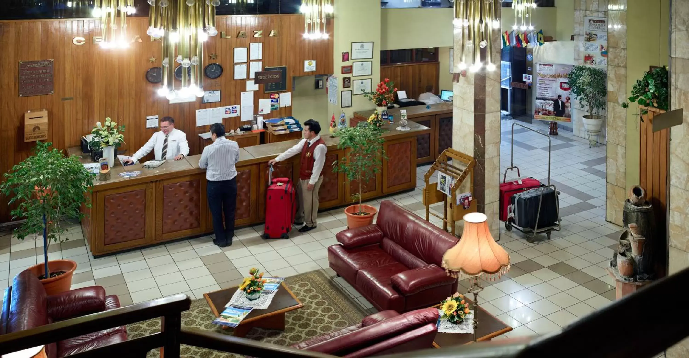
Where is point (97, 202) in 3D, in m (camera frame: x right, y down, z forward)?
(-3.11, 0.29, 8.49)

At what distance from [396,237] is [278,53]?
16.9 ft

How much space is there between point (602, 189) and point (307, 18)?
23.1 feet

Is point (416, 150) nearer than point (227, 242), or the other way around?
point (227, 242)

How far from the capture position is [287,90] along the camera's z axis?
12.1 meters

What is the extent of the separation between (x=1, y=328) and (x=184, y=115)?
6396 mm

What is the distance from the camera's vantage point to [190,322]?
6.99m

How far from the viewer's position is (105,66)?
10125 millimetres

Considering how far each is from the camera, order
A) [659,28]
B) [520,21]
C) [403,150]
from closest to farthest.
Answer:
[659,28], [403,150], [520,21]

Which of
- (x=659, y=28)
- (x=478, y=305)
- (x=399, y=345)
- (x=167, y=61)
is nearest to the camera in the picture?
(x=167, y=61)

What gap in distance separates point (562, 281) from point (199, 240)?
4.80m

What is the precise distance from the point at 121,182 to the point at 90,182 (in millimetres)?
1114

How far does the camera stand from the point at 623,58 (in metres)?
9.31

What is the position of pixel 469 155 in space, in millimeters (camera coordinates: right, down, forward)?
(1631, -307, 8797)

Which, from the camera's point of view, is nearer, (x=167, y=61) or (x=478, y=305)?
(x=167, y=61)

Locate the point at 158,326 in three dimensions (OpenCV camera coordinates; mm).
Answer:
(-1902, 1506, 6891)

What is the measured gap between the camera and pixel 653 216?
25.7ft

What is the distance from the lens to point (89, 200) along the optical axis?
8562mm

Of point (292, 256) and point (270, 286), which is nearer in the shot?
point (270, 286)

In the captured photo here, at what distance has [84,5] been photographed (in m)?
9.73

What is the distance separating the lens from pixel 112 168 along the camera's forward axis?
905cm

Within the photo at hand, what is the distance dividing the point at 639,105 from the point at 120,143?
7.25 meters

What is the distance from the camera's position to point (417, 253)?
297 inches
